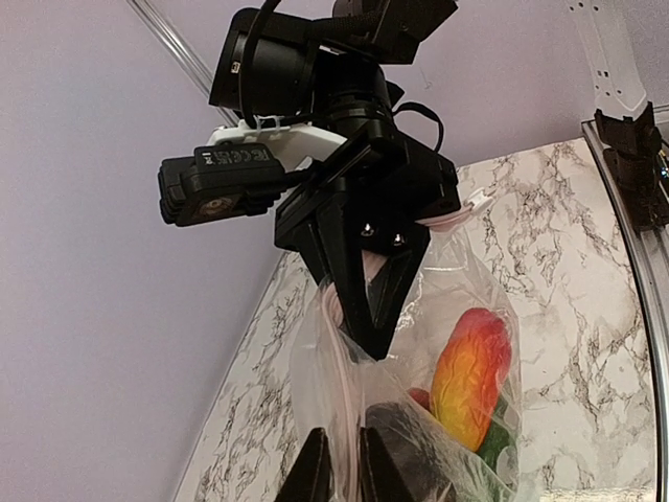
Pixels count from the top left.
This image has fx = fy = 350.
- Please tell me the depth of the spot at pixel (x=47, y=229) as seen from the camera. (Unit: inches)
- Approximately 17.7 in.
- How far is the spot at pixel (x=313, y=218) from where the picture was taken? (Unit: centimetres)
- Approximately 18.6 cm.
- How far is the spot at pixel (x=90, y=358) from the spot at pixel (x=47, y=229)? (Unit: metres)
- Approximately 0.230 m.
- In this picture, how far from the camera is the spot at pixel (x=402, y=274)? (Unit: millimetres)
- Approximately 184 mm.
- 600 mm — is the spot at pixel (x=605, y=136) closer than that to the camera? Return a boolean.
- True
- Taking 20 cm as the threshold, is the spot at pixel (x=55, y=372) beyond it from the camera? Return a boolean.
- True
